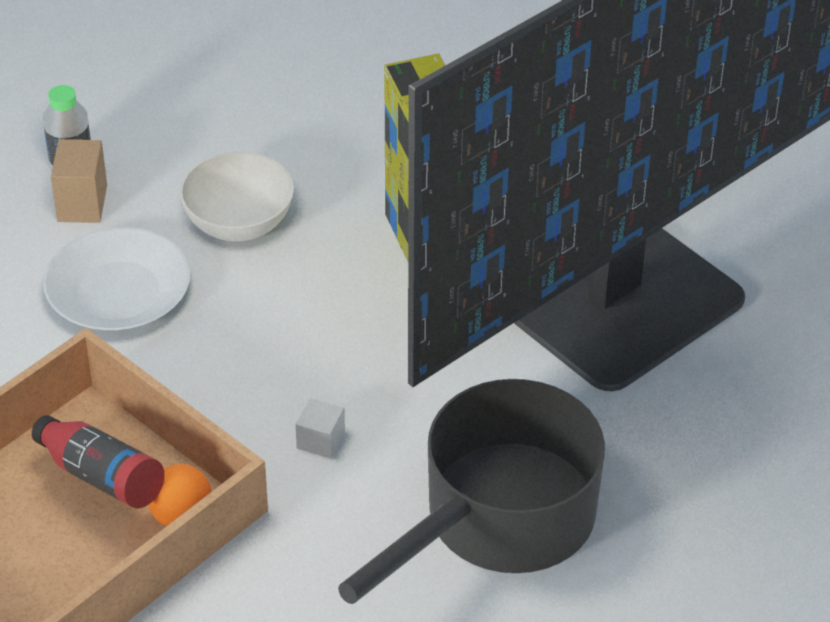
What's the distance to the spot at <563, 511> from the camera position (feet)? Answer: From the viewpoint of this photo, the spot at <563, 511> is 7.0 feet away.
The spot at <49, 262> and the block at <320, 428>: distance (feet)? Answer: Going straight from the spot at <49, 262> to the block at <320, 428> covers 1.4 feet.
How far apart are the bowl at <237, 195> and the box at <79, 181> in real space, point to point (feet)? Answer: The distance separating the bowl at <237, 195> and the box at <79, 181> is roughly 0.6 feet.
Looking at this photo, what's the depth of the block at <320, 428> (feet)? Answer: The distance from the camera to the block at <320, 428> is 7.4 feet.
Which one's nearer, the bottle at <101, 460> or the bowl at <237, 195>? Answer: Out of the bottle at <101, 460> and the bowl at <237, 195>, closest to the camera is the bottle.
